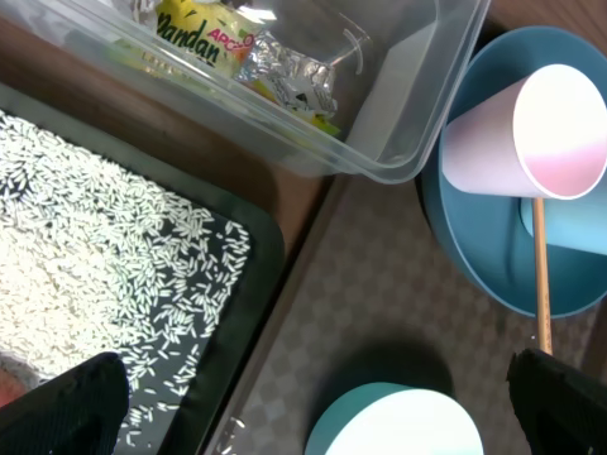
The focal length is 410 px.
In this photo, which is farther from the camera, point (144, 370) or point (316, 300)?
point (316, 300)

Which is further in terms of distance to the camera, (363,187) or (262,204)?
(363,187)

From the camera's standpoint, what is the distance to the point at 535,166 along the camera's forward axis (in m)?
0.26

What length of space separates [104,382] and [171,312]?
0.519 ft

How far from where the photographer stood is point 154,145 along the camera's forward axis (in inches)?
9.47

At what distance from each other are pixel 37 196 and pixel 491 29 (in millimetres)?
336

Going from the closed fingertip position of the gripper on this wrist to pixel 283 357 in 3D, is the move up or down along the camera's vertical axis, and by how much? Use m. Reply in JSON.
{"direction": "down", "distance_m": 0.049}

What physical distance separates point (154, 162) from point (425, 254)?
19.4 cm

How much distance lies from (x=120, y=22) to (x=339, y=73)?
16.1 centimetres

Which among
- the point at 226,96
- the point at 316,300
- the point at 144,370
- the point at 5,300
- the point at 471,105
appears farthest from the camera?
the point at 471,105

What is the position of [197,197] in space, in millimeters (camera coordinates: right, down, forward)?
(-62, -18, 246)

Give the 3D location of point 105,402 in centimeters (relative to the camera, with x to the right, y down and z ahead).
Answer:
(-4.2, 3.7, 8.8)

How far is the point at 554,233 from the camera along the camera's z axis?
29.6cm

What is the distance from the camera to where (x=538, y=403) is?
8.3cm

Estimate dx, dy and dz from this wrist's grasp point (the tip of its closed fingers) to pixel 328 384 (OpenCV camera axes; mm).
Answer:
(15, 71, 178)

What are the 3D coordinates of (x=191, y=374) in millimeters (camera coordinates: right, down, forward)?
(-66, 88, 246)

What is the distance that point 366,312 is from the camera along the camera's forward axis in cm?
28.3

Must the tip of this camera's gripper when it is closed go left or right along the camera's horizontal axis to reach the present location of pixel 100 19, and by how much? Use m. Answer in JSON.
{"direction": "left", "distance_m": 0.073}

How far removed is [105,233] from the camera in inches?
9.01

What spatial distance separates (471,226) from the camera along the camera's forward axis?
12.16 inches

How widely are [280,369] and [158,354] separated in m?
0.07

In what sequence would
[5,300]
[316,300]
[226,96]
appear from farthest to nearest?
1. [316,300]
2. [5,300]
3. [226,96]

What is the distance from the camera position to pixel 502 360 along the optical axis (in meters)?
0.32

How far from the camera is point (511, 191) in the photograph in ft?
0.80

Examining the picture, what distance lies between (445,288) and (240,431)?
0.17m

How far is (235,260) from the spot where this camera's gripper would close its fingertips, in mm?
165
